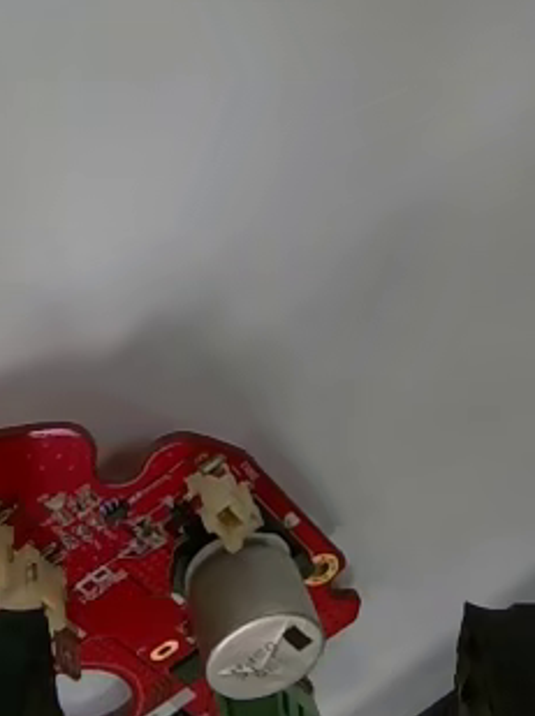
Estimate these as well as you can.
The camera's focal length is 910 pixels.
At which pixel can you see the round red circuit board, and how far away, in mm?
=> (x=112, y=531), 124 millimeters
how far the surface at (x=295, y=476) from the surface at (x=411, y=680)
[mm] Reply in plain English.
=> Measured in 3D, the distance from the surface at (x=295, y=476) to the surface at (x=411, y=680) is 48 millimeters.
